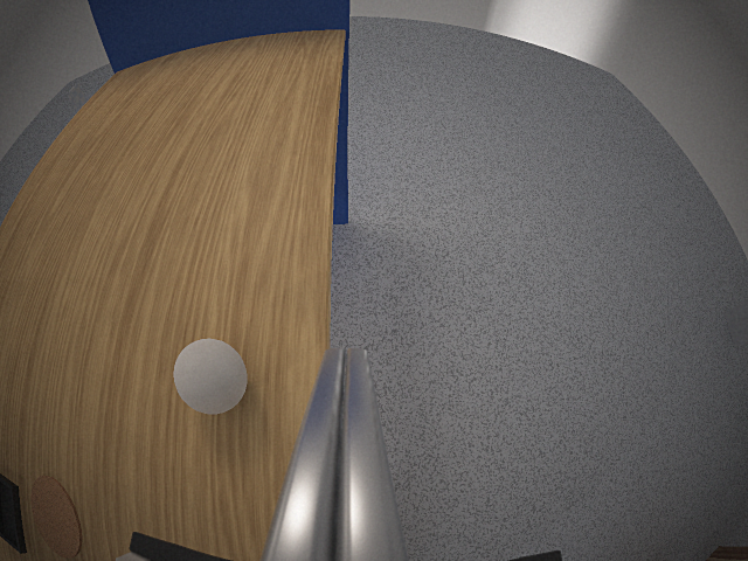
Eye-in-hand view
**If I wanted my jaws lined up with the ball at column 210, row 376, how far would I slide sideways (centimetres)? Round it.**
From here, 10 centimetres to the left.

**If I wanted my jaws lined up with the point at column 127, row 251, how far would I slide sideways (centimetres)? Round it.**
From here, 27 centimetres to the left.

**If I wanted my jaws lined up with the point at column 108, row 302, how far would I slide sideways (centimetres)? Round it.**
From here, 27 centimetres to the left.

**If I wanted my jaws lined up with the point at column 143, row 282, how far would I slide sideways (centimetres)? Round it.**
From here, 23 centimetres to the left.

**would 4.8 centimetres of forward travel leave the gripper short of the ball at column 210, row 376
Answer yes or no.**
No.

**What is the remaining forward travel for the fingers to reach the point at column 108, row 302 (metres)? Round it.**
Estimated 0.12 metres.

